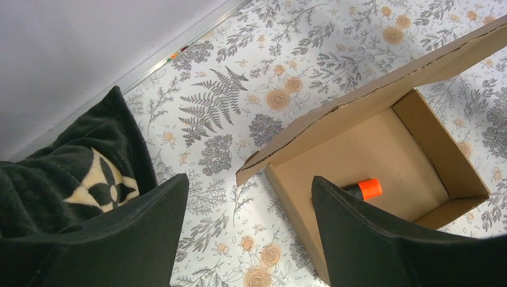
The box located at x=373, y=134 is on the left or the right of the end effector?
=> Right
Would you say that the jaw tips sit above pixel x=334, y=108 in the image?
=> No
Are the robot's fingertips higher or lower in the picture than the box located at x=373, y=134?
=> Lower
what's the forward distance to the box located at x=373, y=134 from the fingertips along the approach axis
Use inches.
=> ~8.4 in
